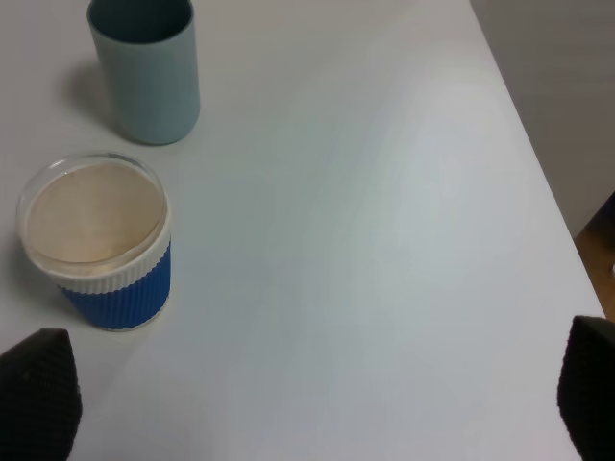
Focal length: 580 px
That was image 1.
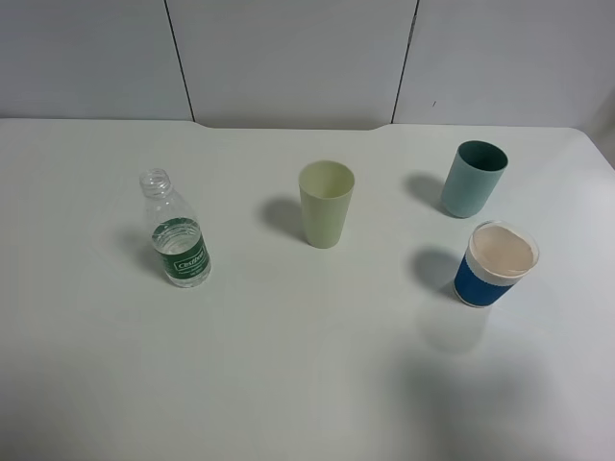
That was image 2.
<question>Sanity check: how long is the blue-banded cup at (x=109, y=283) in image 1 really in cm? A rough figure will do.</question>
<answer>approximately 10 cm</answer>
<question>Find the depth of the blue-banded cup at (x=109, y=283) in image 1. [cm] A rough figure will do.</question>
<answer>approximately 29 cm</answer>
